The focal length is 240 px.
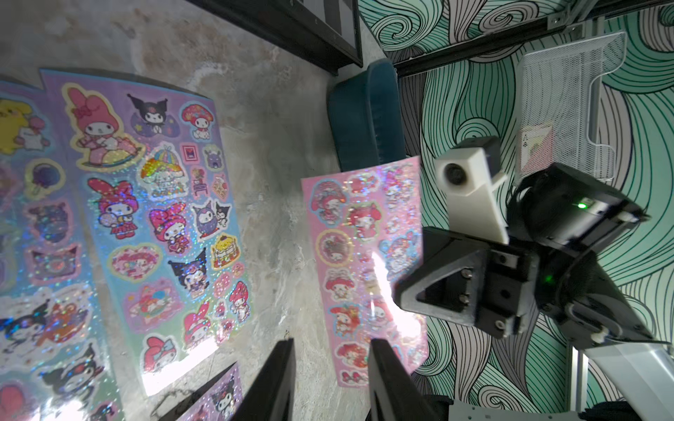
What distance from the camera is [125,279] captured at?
0.437ft

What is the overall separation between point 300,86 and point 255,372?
0.929 ft

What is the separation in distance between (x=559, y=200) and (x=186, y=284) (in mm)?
318

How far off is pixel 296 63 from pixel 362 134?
10.9 cm

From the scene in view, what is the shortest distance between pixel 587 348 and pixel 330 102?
0.386m

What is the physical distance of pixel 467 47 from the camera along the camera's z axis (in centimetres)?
61.7

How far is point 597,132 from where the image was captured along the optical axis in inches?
20.04

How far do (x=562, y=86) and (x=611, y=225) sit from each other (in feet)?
1.591

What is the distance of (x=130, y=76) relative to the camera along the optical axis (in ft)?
0.450

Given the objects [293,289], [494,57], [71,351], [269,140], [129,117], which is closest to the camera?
[71,351]

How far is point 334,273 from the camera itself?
0.192 m

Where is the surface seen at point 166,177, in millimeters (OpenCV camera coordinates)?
(-106, -22, 150)

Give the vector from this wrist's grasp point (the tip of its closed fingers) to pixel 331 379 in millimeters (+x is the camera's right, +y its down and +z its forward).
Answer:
(-1, 170, 243)

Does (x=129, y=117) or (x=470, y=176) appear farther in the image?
(x=470, y=176)

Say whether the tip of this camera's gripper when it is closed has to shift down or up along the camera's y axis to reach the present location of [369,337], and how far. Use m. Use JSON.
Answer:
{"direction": "down", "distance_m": 0.048}

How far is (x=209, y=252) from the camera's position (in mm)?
175

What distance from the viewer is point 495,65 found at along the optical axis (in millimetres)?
611

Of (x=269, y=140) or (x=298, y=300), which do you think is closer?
(x=269, y=140)

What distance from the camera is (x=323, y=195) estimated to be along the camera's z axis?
0.177 metres

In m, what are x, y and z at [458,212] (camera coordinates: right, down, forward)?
(0.119, -0.002, 0.223)

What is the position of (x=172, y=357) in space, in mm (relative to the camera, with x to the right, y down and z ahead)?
(-104, 87, 154)

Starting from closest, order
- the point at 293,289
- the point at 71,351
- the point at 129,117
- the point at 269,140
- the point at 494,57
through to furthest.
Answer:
1. the point at 71,351
2. the point at 129,117
3. the point at 269,140
4. the point at 293,289
5. the point at 494,57

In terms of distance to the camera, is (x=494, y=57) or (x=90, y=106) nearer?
(x=90, y=106)

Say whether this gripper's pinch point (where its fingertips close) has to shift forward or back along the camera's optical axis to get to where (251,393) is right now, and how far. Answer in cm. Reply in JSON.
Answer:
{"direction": "back", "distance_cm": 2.8}

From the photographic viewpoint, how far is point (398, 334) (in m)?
0.205

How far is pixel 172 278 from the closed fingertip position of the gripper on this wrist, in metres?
0.120

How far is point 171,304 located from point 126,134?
10.0cm
